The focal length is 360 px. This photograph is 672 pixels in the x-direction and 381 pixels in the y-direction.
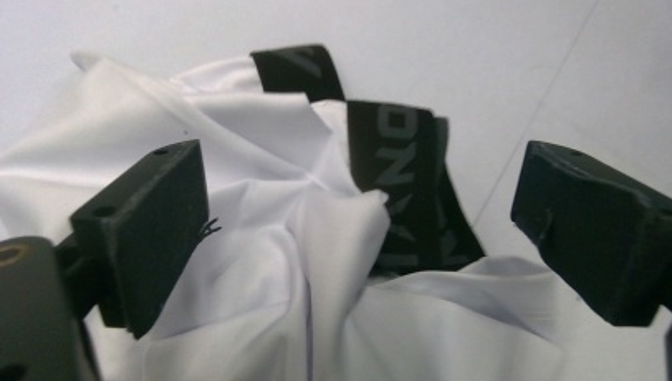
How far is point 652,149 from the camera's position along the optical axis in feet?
0.634

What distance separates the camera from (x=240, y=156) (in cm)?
11.9

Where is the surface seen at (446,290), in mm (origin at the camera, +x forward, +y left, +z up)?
(109, -34, -31)

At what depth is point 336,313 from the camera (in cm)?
8.5

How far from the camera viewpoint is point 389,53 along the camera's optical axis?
7.55 inches

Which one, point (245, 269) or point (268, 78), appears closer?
point (245, 269)

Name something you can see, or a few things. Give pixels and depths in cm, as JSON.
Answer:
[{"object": "white cloth", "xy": [260, 267], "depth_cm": 10.9}]

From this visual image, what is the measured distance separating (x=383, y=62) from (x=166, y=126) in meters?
0.120

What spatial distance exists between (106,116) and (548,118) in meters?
0.202

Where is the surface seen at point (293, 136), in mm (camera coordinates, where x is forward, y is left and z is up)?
(120, 14, 18)

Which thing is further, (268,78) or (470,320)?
(268,78)

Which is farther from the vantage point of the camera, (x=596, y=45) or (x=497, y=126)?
(x=596, y=45)

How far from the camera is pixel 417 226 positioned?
130 millimetres

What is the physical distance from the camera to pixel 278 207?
123 mm

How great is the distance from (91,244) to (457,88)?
178 mm

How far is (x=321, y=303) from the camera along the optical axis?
8.6 cm

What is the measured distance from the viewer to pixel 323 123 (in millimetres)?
119

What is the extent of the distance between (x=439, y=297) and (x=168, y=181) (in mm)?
82
